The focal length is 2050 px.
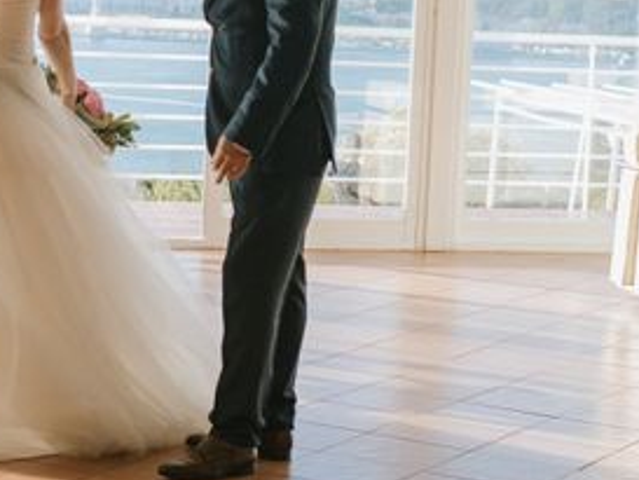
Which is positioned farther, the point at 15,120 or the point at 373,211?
the point at 373,211

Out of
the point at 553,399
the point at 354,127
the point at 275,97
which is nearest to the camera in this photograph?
the point at 275,97

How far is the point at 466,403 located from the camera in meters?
6.73

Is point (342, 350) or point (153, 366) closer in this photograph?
point (153, 366)

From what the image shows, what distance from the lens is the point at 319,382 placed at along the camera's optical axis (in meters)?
6.90

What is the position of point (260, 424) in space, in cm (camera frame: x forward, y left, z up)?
(561, 16, -50)

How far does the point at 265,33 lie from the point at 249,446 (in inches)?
43.7

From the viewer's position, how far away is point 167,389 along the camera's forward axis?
5.84m

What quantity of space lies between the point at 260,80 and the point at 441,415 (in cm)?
163

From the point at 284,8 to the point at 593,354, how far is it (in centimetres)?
284

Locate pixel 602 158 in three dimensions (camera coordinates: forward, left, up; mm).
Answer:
(10683, -1457, 424)

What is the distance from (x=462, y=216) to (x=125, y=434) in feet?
16.2

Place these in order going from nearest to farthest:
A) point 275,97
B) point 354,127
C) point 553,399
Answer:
point 275,97, point 553,399, point 354,127

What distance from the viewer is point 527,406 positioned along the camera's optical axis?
6.75m

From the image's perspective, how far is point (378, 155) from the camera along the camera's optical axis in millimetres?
10335

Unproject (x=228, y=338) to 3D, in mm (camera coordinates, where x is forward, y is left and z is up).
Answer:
(5506, 244, -263)

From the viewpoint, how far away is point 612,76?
35.1 ft

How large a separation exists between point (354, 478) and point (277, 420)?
318 millimetres

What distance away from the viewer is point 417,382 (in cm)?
700

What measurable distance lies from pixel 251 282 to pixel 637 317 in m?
3.51

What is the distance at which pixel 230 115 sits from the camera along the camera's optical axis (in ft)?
18.2

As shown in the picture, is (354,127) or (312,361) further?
(354,127)

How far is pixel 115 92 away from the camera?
33.2ft
